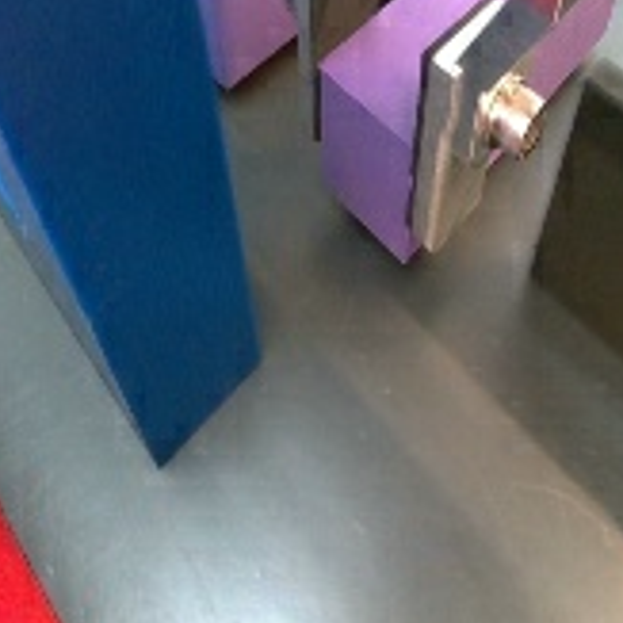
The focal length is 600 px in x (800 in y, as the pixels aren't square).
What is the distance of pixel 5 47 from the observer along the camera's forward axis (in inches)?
2.76

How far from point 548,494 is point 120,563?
91 millimetres

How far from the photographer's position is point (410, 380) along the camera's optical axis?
0.142 m

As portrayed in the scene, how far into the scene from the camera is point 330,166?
165 millimetres

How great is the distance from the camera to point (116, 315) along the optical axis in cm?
10.4

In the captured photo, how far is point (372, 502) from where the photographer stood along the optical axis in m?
0.130

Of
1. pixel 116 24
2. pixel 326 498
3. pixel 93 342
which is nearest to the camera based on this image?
pixel 116 24

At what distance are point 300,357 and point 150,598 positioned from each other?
0.167ft

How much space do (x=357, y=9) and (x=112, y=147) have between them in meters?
0.088

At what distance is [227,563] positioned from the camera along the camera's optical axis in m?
0.126

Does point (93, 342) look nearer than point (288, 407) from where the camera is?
Yes

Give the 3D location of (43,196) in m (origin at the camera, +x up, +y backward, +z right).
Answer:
(0.012, -0.083, -0.036)

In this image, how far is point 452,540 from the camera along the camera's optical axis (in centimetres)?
12.5

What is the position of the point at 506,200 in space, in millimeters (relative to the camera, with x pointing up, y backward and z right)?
(23, -165, 55)

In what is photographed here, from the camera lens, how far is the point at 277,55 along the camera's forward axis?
7.72 inches

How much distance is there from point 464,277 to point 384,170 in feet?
0.098

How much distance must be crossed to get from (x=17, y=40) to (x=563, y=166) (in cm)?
10.6

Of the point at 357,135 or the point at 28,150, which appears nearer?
the point at 28,150

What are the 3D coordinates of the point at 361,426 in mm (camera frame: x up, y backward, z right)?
(-20, -138, 12)

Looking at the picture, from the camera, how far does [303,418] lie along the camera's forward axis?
0.457 ft

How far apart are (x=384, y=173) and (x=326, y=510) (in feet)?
0.207

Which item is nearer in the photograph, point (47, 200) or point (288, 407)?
point (47, 200)

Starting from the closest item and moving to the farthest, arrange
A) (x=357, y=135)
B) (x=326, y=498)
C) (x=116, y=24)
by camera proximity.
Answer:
1. (x=116, y=24)
2. (x=326, y=498)
3. (x=357, y=135)
